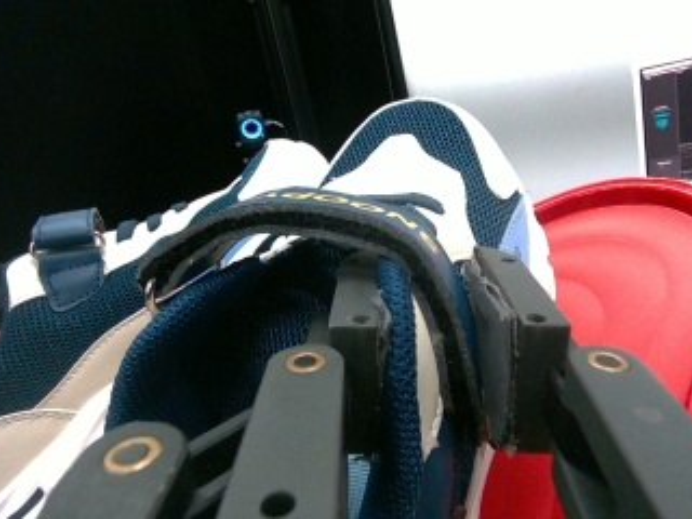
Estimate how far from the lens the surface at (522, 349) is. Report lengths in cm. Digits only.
7.5
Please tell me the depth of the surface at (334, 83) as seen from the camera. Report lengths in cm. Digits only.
148.3
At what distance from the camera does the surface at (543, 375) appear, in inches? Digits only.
3.0
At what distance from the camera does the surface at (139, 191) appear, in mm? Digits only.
1129
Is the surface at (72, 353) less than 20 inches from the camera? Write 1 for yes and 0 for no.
1
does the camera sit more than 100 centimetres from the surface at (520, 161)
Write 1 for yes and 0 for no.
1
